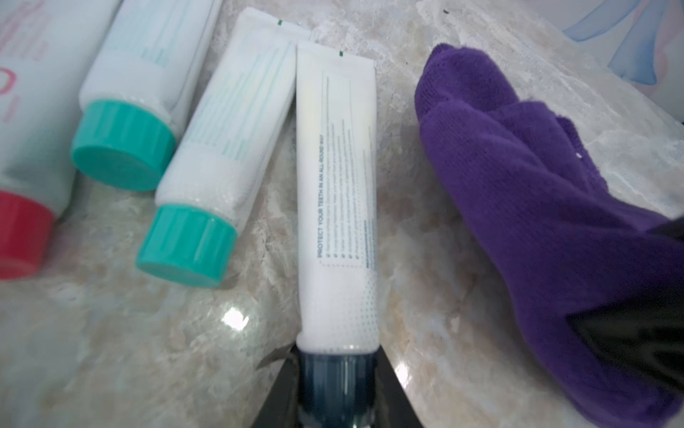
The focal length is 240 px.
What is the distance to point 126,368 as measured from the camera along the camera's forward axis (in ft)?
0.269

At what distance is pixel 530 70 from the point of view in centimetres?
22.1

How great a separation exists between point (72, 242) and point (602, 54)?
0.514m

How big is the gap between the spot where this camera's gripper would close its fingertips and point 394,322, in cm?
2.9

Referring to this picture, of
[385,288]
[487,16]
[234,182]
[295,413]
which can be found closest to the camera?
[295,413]

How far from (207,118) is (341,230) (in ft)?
0.226

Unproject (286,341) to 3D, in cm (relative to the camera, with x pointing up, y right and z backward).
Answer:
(-4.7, -2.1, -9.5)

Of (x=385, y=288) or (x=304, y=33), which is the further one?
(x=304, y=33)

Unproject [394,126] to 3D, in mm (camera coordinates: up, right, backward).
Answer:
(50, 33, -144)

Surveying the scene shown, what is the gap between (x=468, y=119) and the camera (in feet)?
0.317

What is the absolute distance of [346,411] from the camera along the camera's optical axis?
0.071m

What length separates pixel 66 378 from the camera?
0.255 feet

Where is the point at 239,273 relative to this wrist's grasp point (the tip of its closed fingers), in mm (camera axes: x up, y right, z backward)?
(28, -41, -4)

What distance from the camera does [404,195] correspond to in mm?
131

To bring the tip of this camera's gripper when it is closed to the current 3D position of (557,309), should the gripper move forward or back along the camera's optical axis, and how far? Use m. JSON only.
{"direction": "back", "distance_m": 0.017}

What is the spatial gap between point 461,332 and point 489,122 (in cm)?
8.9

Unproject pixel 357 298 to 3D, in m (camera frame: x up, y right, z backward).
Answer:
(-0.028, 0.007, -0.086)

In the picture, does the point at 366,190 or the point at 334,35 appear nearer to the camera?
the point at 366,190

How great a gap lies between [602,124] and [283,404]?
326mm

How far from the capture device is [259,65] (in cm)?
11.6

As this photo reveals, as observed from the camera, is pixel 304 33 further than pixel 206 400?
Yes

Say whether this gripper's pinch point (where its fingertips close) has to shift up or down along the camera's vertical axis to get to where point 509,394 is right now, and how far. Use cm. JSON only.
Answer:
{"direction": "down", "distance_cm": 2.9}

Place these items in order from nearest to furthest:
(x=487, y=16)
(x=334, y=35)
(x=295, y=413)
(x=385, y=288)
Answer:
(x=295, y=413) → (x=385, y=288) → (x=334, y=35) → (x=487, y=16)

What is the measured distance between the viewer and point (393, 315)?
0.109 m

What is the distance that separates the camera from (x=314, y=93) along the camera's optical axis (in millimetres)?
117

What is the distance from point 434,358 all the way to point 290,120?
13.0 cm

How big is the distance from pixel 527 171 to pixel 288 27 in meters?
0.134
